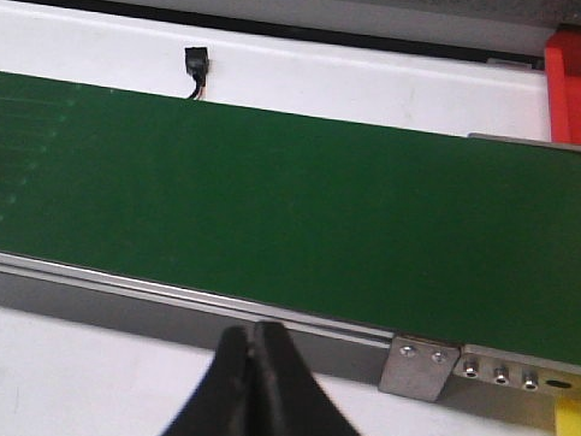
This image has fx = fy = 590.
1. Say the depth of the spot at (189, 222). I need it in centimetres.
Approximately 34.6 cm.
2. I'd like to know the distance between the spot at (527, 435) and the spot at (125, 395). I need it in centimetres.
Approximately 23.2 cm.
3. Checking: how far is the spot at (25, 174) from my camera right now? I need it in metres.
Approximately 0.367 m.
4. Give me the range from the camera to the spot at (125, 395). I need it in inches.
Approximately 13.9 in.
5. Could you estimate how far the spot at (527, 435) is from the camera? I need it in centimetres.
Approximately 34.6 cm.
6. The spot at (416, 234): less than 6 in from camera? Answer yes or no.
No.
